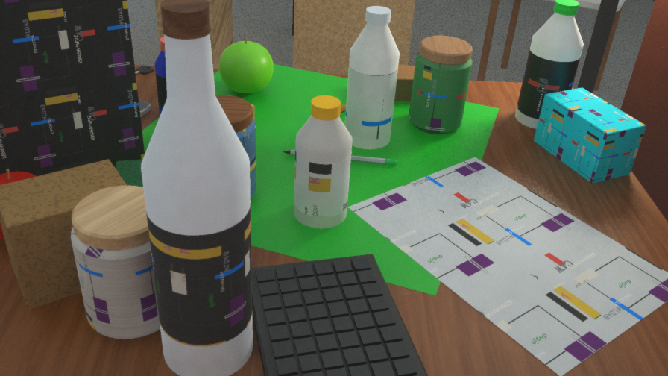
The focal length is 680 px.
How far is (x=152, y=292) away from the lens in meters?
0.565

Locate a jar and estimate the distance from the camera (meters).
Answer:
(440,84), 0.881 meters

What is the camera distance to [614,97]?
2709mm

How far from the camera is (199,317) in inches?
20.26

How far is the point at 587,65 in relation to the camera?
7.433ft

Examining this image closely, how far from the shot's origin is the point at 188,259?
1.586ft

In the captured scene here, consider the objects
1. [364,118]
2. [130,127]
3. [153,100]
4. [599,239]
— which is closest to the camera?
[599,239]

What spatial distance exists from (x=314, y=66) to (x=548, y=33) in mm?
1818

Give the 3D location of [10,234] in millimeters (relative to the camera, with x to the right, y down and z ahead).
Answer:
(-269, 39, 563)

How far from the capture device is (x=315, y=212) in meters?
0.723

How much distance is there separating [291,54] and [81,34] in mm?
2221

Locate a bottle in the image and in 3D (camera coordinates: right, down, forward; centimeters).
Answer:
(550,61), at (28.9, -16.8, 90.2)

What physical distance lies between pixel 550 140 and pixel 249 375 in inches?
21.06

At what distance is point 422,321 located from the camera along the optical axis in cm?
62.5

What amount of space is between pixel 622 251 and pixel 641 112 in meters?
0.416

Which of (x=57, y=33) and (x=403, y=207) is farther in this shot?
(x=403, y=207)

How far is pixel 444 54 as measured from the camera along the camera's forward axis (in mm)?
862

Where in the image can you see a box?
(589, 134)

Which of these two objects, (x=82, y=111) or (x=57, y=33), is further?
(x=82, y=111)

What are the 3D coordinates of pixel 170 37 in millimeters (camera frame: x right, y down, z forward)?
(-101, -93, 420)
